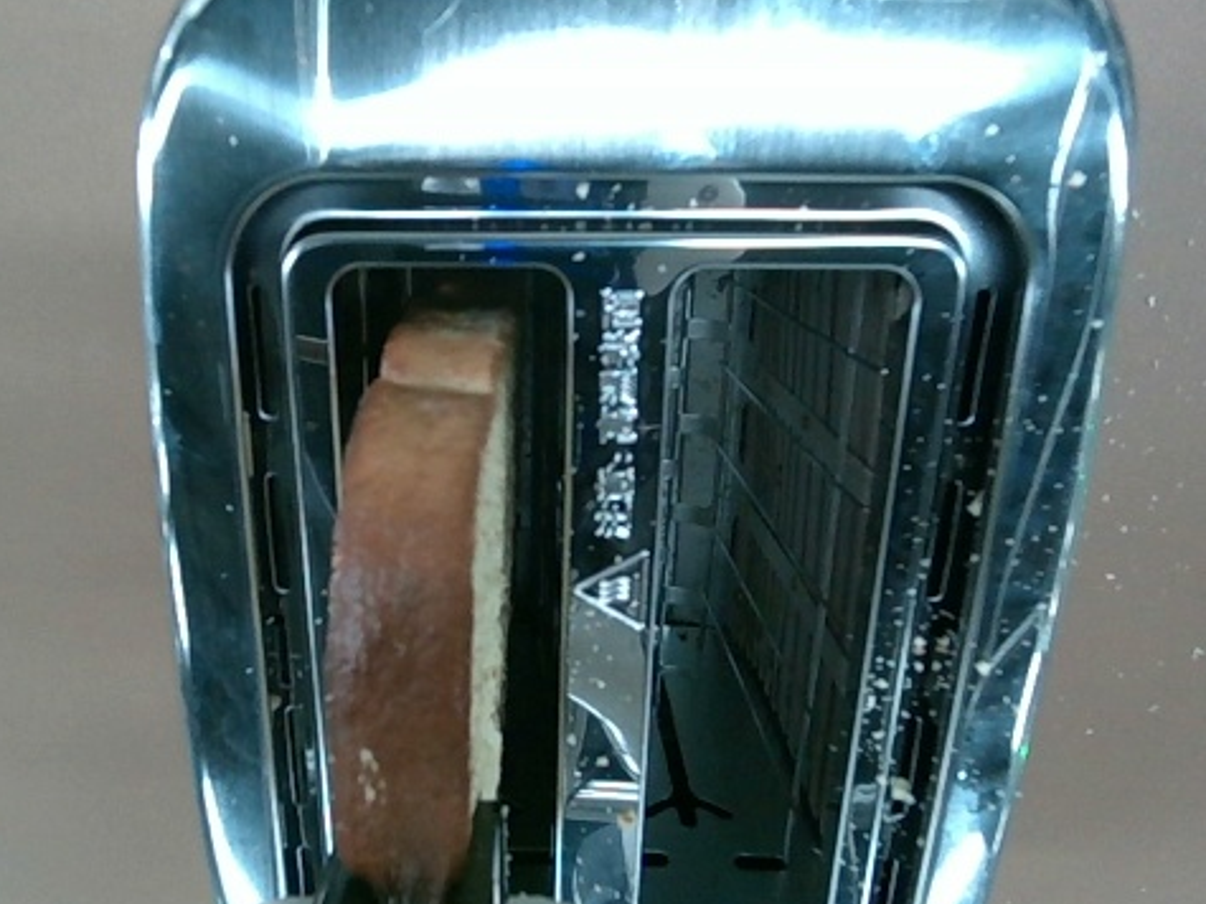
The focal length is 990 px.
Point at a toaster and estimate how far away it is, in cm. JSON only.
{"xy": [770, 138], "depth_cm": 13.6}
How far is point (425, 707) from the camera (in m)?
0.121
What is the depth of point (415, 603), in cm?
11.9
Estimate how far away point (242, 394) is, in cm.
15.2
